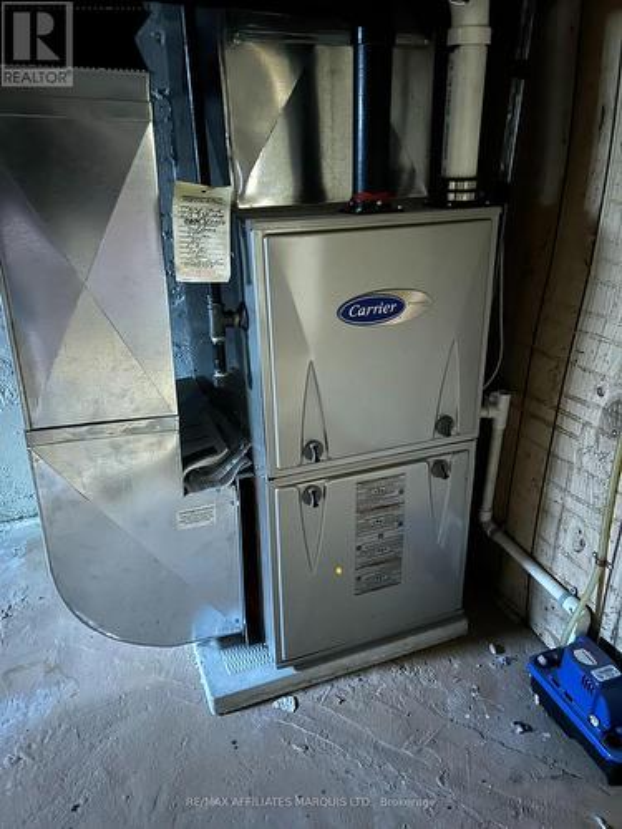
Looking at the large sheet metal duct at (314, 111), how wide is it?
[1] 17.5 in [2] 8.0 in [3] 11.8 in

1

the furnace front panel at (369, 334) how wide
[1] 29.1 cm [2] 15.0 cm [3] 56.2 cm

3

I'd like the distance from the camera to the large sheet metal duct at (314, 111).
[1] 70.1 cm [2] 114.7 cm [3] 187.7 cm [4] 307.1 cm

3

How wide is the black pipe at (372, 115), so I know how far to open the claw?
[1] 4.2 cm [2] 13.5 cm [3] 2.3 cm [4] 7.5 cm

4

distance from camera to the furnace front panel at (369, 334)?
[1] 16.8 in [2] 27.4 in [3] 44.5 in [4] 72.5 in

4

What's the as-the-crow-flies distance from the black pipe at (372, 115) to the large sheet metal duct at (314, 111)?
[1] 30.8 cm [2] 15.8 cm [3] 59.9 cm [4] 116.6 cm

2

